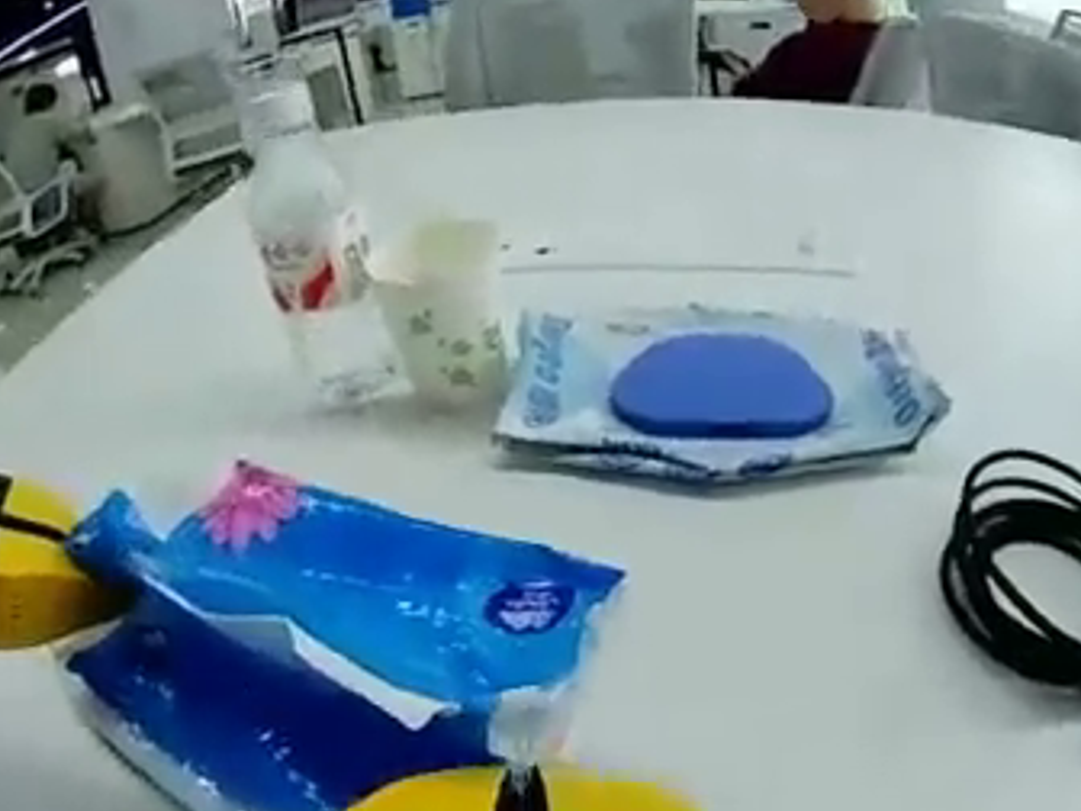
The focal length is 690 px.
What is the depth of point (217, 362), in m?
0.43
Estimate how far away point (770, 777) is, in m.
0.17
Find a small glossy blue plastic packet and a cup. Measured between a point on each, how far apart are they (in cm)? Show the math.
Small glossy blue plastic packet: pixel (426, 616), depth ≈ 16.3 cm
Cup: pixel (439, 278), depth ≈ 31.5 cm
Difference across the image ≈ 12.5 cm
Depth difference = 31.5 − 16.3 = 15.2 cm
Distance = √(difference across the image² + depth difference²) = √(12.5² + 15.2²) = 19.7 cm
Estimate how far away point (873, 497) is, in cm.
23.7
